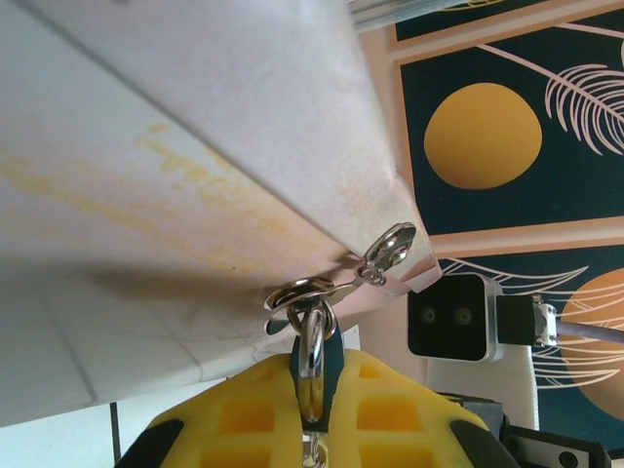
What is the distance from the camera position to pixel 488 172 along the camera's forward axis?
63.3cm

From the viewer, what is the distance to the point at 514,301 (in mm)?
183

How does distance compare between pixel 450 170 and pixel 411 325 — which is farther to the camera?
pixel 450 170

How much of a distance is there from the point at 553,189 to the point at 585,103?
137 mm

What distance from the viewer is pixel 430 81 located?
2.185ft

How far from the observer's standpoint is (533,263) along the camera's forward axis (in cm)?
60.9

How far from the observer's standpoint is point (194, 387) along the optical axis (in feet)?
0.81

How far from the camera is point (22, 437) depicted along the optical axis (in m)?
0.15

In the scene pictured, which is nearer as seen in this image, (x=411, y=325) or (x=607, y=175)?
(x=411, y=325)

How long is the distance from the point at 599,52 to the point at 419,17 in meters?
0.28

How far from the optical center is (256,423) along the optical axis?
0.224ft

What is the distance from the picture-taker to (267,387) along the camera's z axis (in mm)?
76

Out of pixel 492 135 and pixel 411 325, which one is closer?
pixel 411 325

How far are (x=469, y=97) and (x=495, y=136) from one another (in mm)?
81

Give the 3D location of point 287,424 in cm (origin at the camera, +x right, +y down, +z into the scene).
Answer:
(-0.4, 3.1, 6.4)

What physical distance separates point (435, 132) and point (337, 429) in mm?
670

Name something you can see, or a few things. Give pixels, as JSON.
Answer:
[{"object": "metal ring", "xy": [295, 293]}]

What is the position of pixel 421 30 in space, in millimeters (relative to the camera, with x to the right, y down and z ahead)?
(195, -360, 670)
